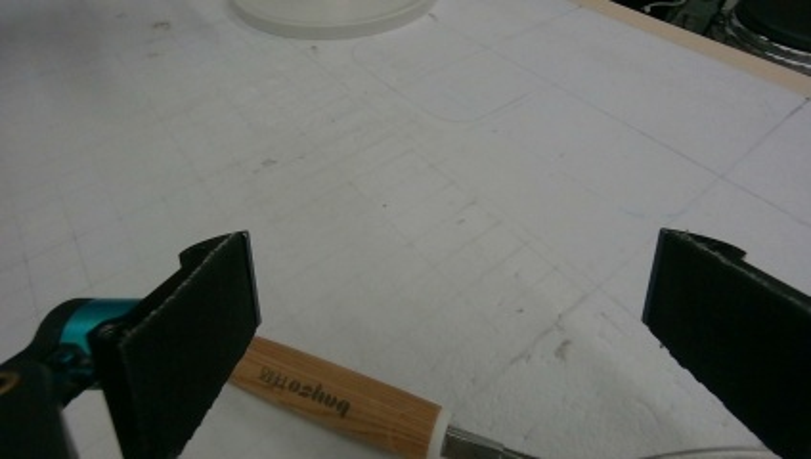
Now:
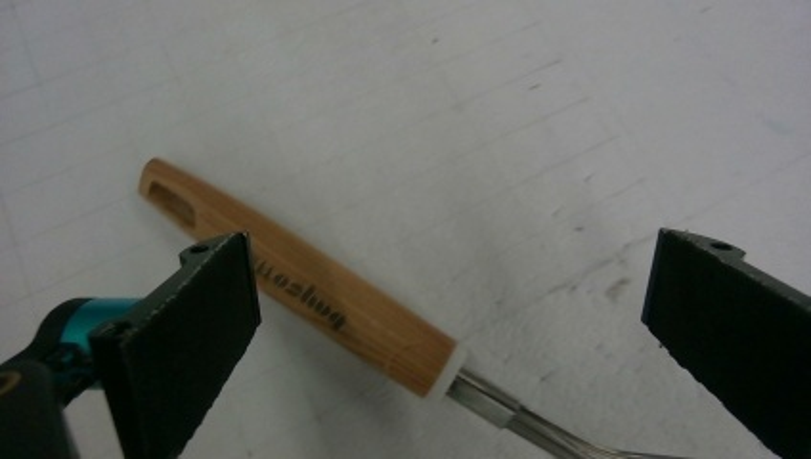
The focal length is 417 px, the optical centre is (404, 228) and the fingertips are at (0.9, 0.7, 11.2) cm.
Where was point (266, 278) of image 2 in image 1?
[282, 387]
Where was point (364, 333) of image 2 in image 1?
[366, 412]
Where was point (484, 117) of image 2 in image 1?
[430, 248]
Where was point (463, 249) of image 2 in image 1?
[435, 344]
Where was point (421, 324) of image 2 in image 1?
[411, 397]
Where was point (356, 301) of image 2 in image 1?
[357, 388]
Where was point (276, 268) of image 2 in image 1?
[290, 377]
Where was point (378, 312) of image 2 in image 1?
[376, 393]
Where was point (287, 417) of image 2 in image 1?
out of view
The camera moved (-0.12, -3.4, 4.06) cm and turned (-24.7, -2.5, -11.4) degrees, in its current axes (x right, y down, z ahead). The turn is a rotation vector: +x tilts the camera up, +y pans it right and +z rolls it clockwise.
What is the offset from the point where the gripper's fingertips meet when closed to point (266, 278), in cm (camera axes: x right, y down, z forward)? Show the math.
Match in image 1: (282, 387)
Lens distortion: small
With the camera's turn undone = (282, 387) rotated by (24.7, 2.5, 11.4) degrees = (298, 177)
Shift in y = 177 - 278 = -101 px
Pixels from centre = 177 - 228 = -51 px
Depth = (focal length * move down - pixels from centre * move ahead) / shift = (417 * (-3.4) - (-51) * 4.06) / (-101) = (-1417.8 - (-207.06)) / (-101) = -1210.74 / (-101) = 12.0 cm
Right of the camera = (x - centre x) * depth / focal length = (266 - 404) * 12.0 / 417 = -4.0 cm
Down from the camera = (y - centre y) * depth / focal length = (278 - 228) * 12.0 / 417 = 1.4 cm
From the fingertips = (right, down, depth) - fingertips = (-4.0, 1.4, 12.0) - (0.9, 0.7, 11.2) = (-4.9, 0.7, 0.8) cm
Between the fingers? maybe
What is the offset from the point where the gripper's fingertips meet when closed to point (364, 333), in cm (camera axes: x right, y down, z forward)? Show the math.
Match in image 1: (366, 412)
Lens distortion: small
With the camera's turn undone = (366, 412) rotated by (24.7, 2.5, 11.4) degrees = (371, 214)
Shift in y = 214 - 333 = -119 px
Pixels from centre = 214 - 228 = -14 px
Depth = (focal length * move down - pixels from centre * move ahead) / shift = (417 * (-3.4) - (-14) * 4.06) / (-119) = (-1417.8 - (-56.84)) / (-119) = -1360.96 / (-119) = 11.4 cm
Right of the camera = (x - centre x) * depth / focal length = (364 - 404) * 11.4 / 417 = -1.1 cm
Down from the camera = (y - centre y) * depth / focal length = (333 - 228) * 11.4 / 417 = 2.9 cm
From the fingertips = (right, down, depth) - fingertips = (-1.1, 2.9, 11.4) - (0.9, 0.7, 11.2) = (-2.0, 2.2, 0.2) cm
Between the fingers? no
